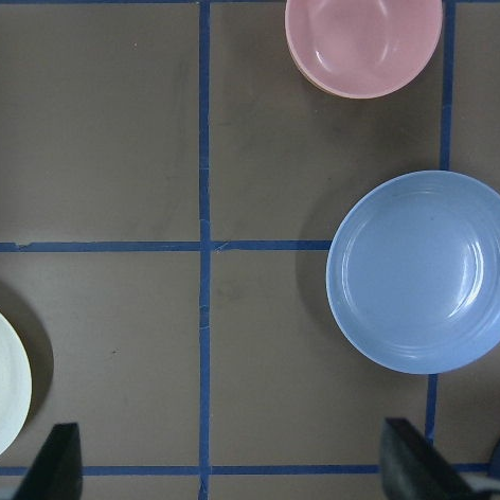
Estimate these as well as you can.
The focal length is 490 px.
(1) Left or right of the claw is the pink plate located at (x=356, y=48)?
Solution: right
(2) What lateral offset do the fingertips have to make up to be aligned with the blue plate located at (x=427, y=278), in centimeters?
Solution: 22.7 centimeters to the right
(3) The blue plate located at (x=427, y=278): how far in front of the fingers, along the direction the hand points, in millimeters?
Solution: 341 millimeters
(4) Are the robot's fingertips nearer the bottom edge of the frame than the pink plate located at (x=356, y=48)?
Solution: yes
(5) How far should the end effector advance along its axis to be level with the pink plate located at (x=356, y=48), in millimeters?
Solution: 337 millimeters
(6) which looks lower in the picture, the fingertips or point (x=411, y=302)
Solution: the fingertips
